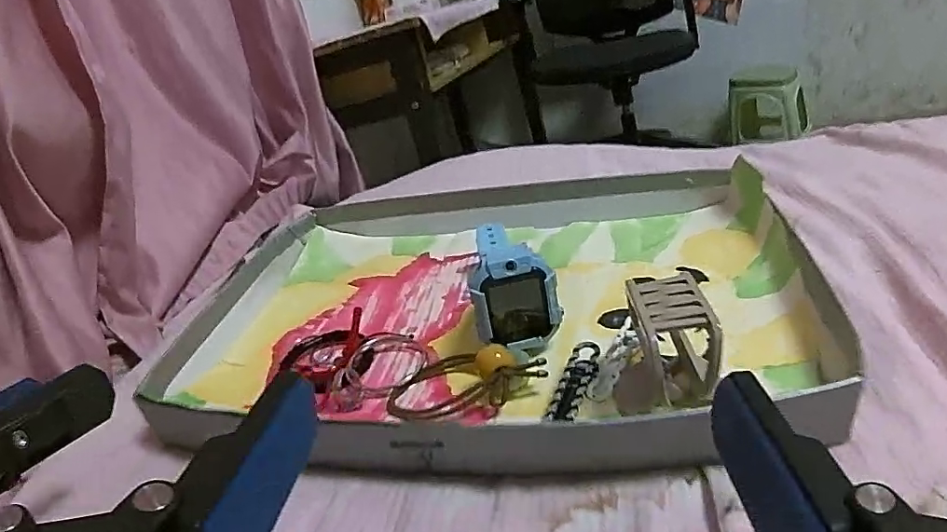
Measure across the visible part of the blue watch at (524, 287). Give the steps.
Physical size ≈ 4.1 cm
Endpoints: (470, 296), (556, 282)
Size in pixels = √((556 − 470)² + (296 − 282)²) = 87 px
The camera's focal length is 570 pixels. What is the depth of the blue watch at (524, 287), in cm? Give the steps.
Depth = focal length × physical size / size in pixels = 570 × 4.1 / 87 = 26.9 cm
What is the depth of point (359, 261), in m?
0.418
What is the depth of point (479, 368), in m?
0.255
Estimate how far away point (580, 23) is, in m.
1.833
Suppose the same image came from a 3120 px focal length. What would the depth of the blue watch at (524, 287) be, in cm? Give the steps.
Depth = focal length × physical size / size in pixels = 3120 × 4.1 / 87 = 147.0 cm
